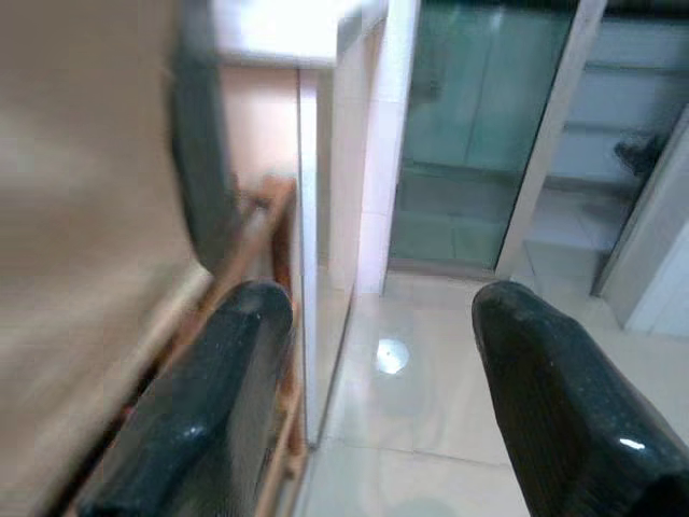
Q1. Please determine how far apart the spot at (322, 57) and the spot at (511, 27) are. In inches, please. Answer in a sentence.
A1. The direct distance between the spot at (322, 57) and the spot at (511, 27) works out to 28.2 in.

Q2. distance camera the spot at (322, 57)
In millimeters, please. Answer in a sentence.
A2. The spot at (322, 57) appears at a camera distance of 457 mm.

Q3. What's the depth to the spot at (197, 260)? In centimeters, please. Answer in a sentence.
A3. From where the picture was taken, the spot at (197, 260) is about 35.2 cm away.

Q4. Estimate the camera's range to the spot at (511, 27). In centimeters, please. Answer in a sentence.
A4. From where the picture was taken, the spot at (511, 27) is about 97.1 cm away.

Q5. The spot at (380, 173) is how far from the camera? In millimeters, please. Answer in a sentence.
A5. In camera coordinates, the spot at (380, 173) has a depth of 1049 mm.

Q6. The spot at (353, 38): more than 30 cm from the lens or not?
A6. Yep.

